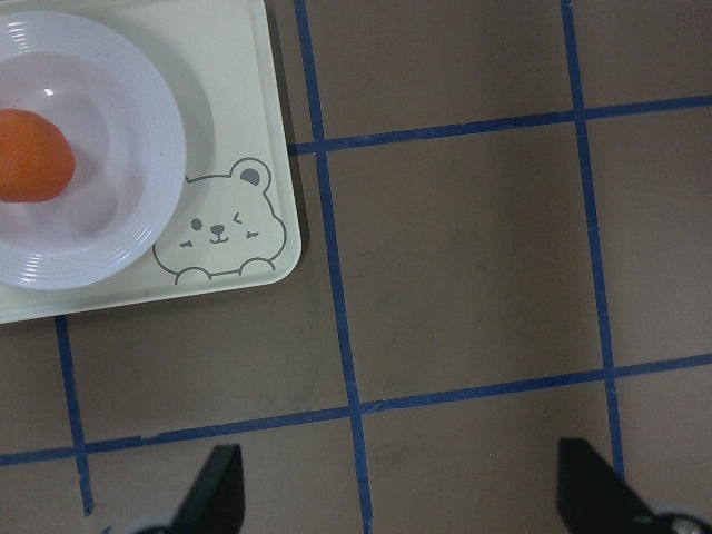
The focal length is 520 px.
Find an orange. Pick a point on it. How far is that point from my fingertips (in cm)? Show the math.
Where the fingertips would meet: pixel (396, 453), depth ≈ 16.0 cm
Orange: pixel (38, 164), depth ≈ 38.6 cm
Ahead = object depth - fingertip depth = 38.6 - 16.0 = 22.6 cm
Right of the fingertips ≈ -25.1 cm
Down from the fingertips ≈ -13.5 cm
Distance = sqrt(ahead^2 + right^2 + down^2) = sqrt(22.6^2 + (-25.1)^2 + (-13.5)^2) = 36.4 cm
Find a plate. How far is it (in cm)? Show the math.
Location: (70, 71)
Edges: (92, 21), (92, 283)
Apparent size = 283 - 21 = 262 px
Actual size ≈ 21.5 cm
Distance = focal length * actual size / apparent size = 520 * 21.5 / 262 = 42.7 cm
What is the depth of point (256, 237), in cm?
45.6
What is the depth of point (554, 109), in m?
0.466
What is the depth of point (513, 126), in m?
0.465
